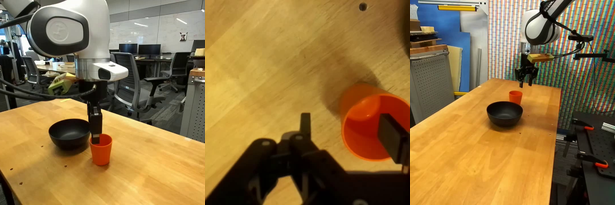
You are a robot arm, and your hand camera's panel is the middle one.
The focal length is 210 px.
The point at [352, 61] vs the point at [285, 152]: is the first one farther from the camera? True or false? True
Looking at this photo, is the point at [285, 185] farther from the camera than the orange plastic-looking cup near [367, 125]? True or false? True
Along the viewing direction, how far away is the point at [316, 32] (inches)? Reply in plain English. In camera coordinates, the point at [316, 32] has a depth of 10.2 inches.
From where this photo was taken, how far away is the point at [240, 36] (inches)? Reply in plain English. Seen from the camera, the point at [240, 36] lies at a depth of 10.3 inches.
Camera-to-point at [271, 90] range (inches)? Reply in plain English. In this image, the depth of the point at [271, 90] is roughly 11.3 inches.
